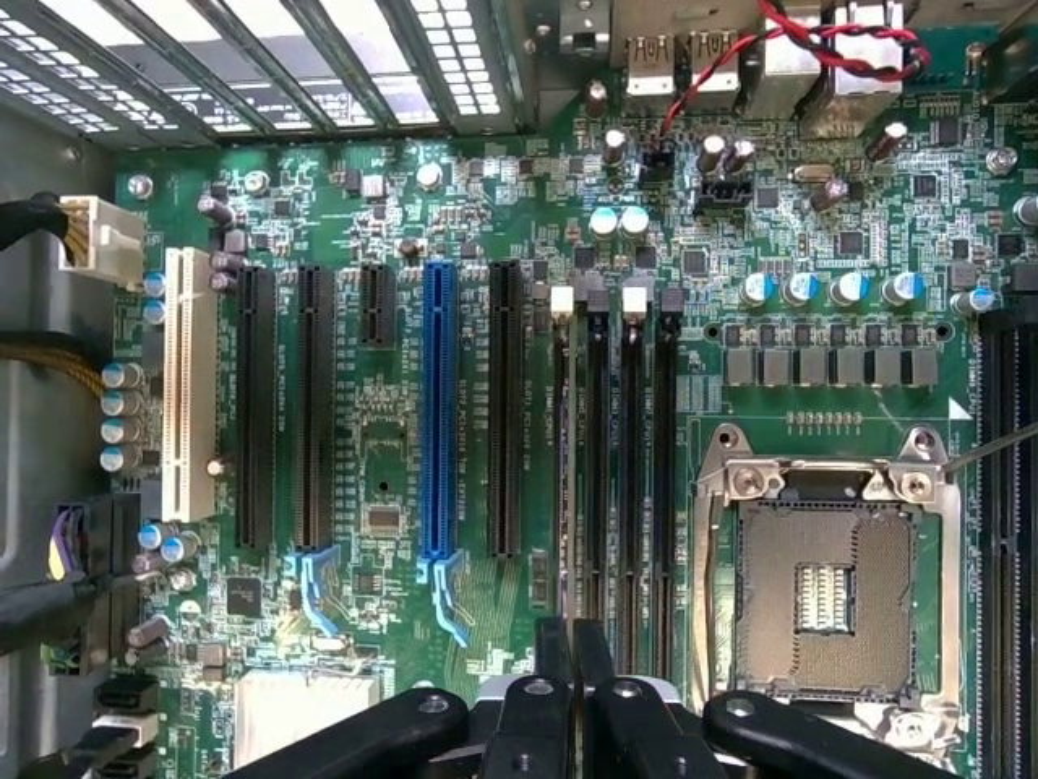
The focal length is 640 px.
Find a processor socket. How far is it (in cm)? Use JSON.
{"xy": [819, 586], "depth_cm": 18.9}
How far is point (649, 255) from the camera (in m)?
0.198
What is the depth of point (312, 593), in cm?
19.5
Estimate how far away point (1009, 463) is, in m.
0.181
